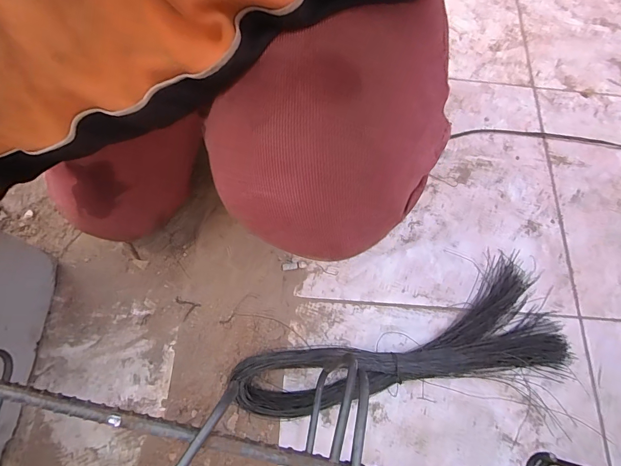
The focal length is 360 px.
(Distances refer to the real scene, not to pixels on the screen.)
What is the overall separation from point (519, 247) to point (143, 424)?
0.51 m

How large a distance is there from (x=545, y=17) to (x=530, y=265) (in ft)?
1.79

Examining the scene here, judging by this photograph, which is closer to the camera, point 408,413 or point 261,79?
point 261,79

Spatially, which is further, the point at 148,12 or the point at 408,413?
the point at 408,413

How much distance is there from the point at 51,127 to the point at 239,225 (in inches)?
12.38

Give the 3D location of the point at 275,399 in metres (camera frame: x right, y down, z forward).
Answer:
(-0.040, 0.194, 0.414)

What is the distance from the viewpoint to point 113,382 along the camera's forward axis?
42.6 cm

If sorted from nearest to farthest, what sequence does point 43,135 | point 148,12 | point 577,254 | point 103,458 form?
point 148,12 < point 43,135 < point 103,458 < point 577,254

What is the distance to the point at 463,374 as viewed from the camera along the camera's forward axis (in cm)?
43.0

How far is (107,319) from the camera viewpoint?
0.45 meters

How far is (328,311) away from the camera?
1.546 ft

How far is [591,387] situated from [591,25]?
0.71m

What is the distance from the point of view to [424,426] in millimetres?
428

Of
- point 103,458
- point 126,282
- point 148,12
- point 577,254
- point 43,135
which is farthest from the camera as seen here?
point 577,254

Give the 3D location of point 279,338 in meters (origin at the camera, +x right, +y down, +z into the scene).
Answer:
(-0.040, 0.135, 0.454)

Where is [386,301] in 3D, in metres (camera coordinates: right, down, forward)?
(0.101, 0.092, 0.475)

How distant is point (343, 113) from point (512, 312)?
456 millimetres

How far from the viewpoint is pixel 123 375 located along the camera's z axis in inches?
16.92

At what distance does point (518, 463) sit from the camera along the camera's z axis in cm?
42.2

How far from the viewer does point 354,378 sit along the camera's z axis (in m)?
0.26

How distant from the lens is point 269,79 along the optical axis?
0.509 ft

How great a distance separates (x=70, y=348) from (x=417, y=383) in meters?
0.43
